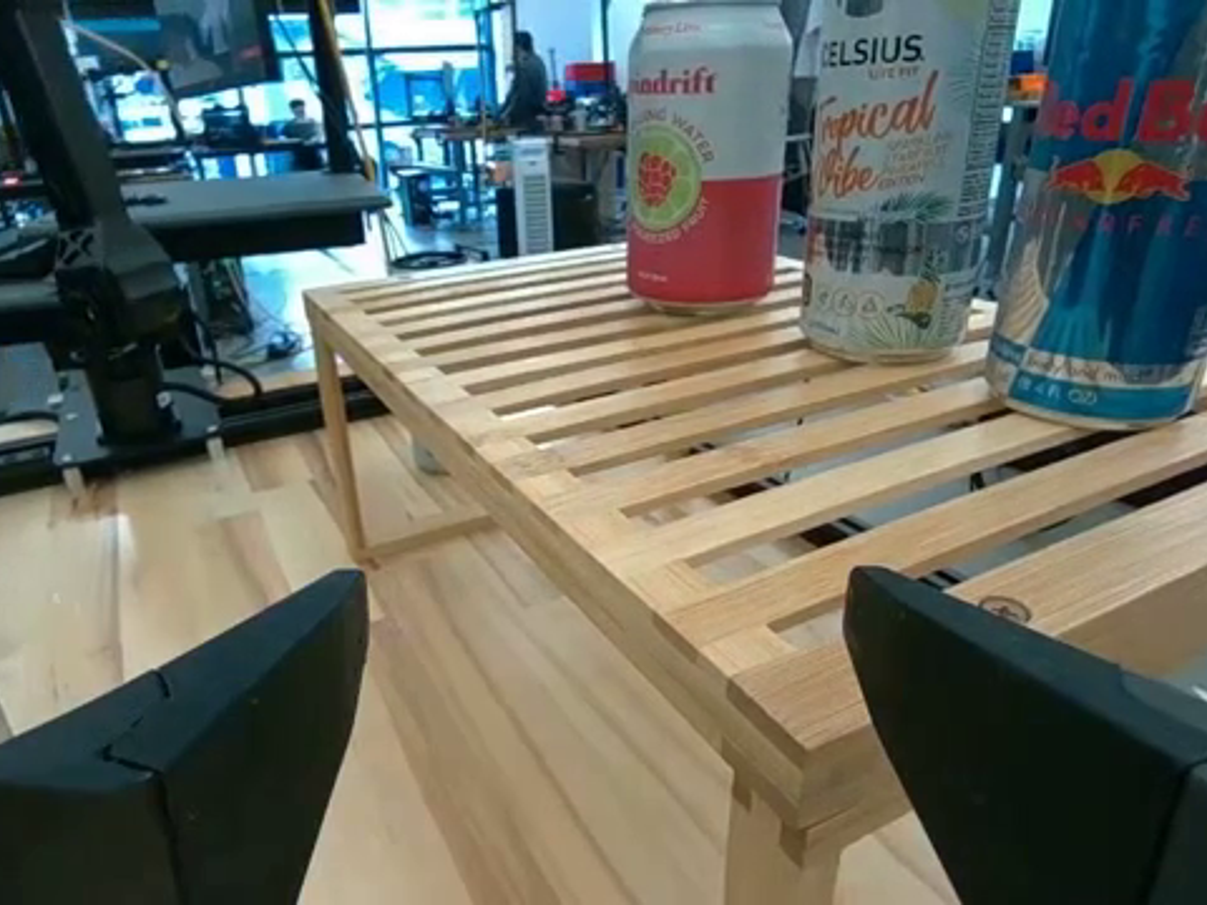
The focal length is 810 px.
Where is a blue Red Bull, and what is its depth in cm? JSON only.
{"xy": [1175, 71], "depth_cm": 18.3}
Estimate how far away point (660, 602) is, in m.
0.162
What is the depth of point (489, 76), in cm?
484.7
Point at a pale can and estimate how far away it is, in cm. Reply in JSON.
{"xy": [911, 89], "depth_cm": 24.0}
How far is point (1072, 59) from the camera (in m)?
0.197
